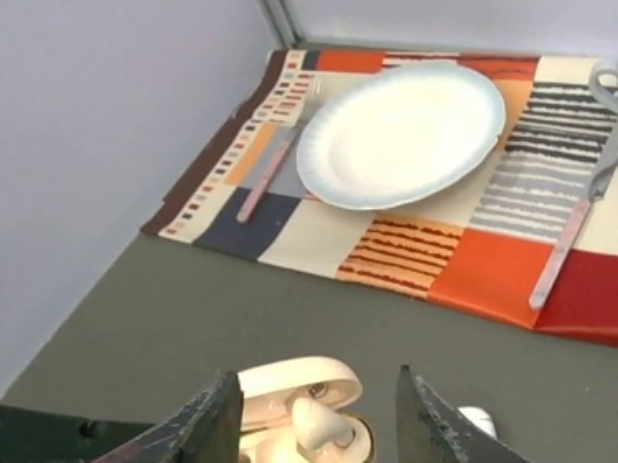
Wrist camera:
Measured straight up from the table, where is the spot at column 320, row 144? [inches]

1.4

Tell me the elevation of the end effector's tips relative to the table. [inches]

12.6

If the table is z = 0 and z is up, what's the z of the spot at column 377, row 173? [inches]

0.6

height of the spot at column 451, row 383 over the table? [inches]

0.0

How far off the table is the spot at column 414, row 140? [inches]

0.6

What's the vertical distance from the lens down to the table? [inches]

17.5

